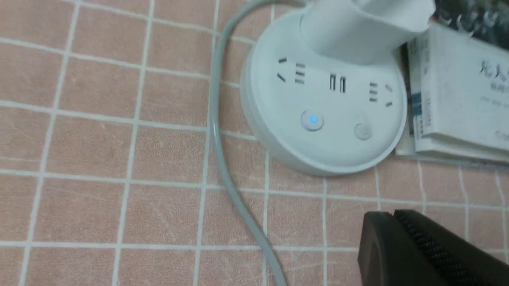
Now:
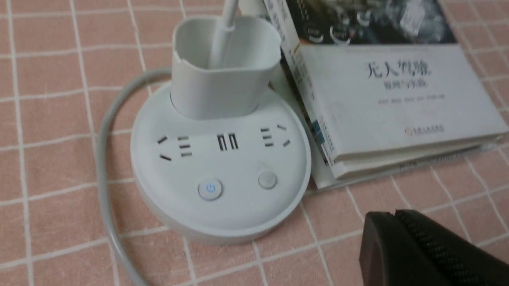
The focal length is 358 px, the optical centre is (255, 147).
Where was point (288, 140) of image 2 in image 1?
[391, 102]
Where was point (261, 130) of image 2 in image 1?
[370, 84]
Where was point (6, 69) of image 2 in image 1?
out of view
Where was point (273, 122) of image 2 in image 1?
[383, 80]
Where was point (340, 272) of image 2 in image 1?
hidden
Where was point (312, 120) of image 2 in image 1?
[413, 92]
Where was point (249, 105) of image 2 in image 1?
[371, 55]
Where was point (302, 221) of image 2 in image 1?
[371, 176]
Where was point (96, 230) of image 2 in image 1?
[198, 118]
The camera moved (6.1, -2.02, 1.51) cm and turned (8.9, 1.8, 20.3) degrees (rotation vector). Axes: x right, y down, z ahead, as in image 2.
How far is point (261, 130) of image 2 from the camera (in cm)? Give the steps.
In image 1: (370, 84)
Lens distortion: small
With the camera's turn undone = (370, 84) rotated by (-8.9, -1.8, -20.3) degrees = (337, 107)
Shift in x = 337 − 261 = 76 px
Pixels from centre = 337 − 255 = 82 px
Depth = (focal length × move right − pixels from centre × move ahead) ÷ shift = (358 × 6.1 − 82 × 1.51) ÷ 76 = (2183.8 − 123.82) ÷ 76 = 2059.98 ÷ 76 = 27.1 cm
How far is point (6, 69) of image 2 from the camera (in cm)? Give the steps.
In image 1: out of view, so can't triangulate
Depth ≈ 28.2 cm
